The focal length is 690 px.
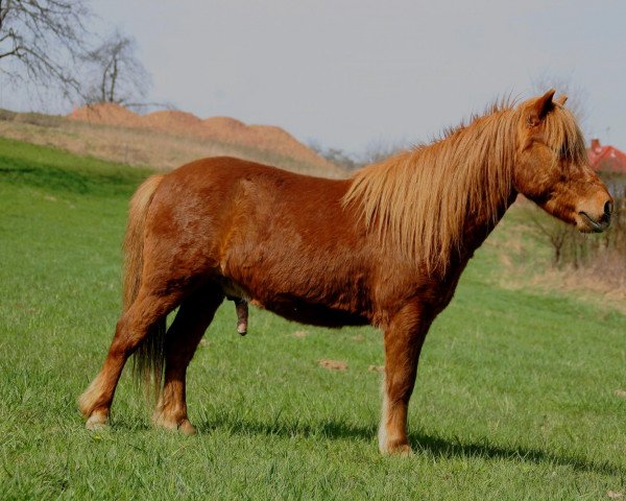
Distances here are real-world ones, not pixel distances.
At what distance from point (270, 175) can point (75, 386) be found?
233 centimetres

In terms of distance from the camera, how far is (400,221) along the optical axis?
16.4ft

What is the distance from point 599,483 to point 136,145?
45.9 m

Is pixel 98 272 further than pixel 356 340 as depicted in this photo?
Yes

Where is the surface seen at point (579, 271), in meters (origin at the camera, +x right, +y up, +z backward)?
(10.35, -0.83, -26.73)

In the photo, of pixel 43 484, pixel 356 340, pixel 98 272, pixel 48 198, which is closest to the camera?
pixel 43 484

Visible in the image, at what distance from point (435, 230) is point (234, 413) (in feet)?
7.46

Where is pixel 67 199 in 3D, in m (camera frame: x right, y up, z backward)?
(-11.39, 2.35, -31.92)

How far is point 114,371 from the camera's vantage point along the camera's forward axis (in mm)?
4953

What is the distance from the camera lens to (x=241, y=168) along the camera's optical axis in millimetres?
5285

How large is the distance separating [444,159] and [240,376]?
3.48m

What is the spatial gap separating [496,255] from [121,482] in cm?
3255

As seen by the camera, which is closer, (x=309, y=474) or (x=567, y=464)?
(x=309, y=474)

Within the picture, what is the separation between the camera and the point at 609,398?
865 cm

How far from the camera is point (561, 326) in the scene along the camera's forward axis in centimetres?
1716

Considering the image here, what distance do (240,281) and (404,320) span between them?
1217mm

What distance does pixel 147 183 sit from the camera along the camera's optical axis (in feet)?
17.9

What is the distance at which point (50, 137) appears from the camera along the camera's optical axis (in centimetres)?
4434

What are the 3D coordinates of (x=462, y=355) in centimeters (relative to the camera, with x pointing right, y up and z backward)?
(232, -162, -1067)

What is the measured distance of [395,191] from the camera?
5.11 meters

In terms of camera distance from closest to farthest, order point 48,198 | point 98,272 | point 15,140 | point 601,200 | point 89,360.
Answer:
1. point 601,200
2. point 89,360
3. point 98,272
4. point 48,198
5. point 15,140

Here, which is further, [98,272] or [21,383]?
[98,272]

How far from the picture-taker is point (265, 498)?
346 centimetres
